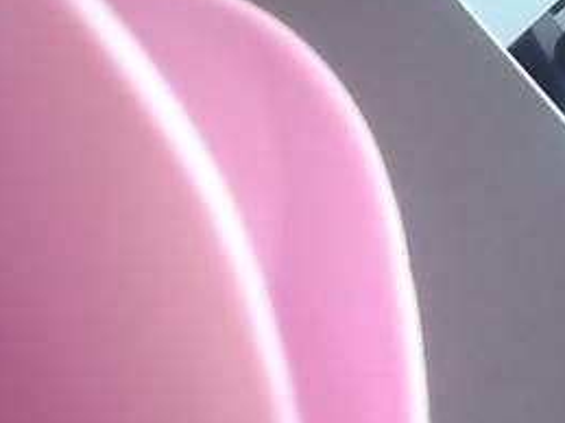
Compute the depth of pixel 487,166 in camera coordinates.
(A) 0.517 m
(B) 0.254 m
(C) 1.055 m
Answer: (A) 0.517 m
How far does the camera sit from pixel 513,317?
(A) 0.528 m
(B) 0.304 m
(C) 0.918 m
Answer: (A) 0.528 m
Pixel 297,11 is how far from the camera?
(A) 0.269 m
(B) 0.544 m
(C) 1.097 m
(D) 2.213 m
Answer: (B) 0.544 m
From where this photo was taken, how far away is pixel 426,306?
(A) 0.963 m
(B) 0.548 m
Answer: (B) 0.548 m
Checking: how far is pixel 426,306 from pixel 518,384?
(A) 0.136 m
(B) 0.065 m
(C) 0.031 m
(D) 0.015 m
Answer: (B) 0.065 m
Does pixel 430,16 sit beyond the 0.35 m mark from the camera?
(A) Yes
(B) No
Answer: (A) Yes
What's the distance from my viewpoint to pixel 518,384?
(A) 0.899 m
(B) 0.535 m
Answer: (B) 0.535 m
